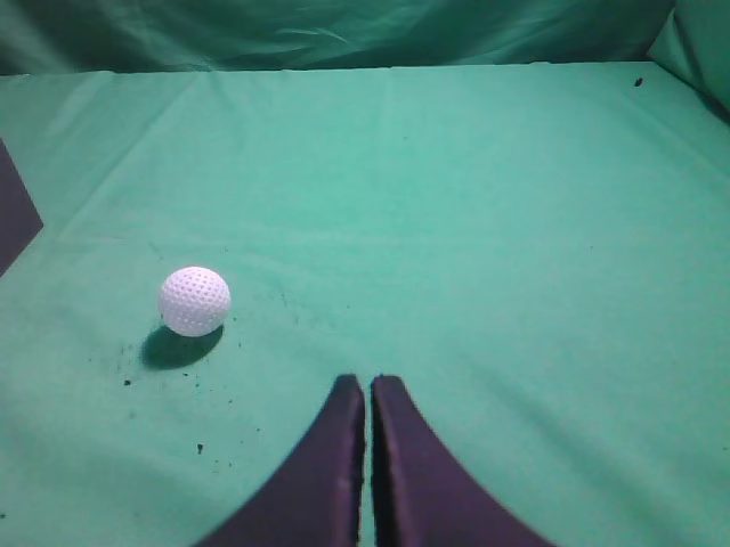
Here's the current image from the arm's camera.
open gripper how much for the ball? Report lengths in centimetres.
3.8 cm.

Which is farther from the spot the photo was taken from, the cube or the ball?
The cube.

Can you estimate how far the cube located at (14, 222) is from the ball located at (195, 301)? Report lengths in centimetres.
18.9 cm.

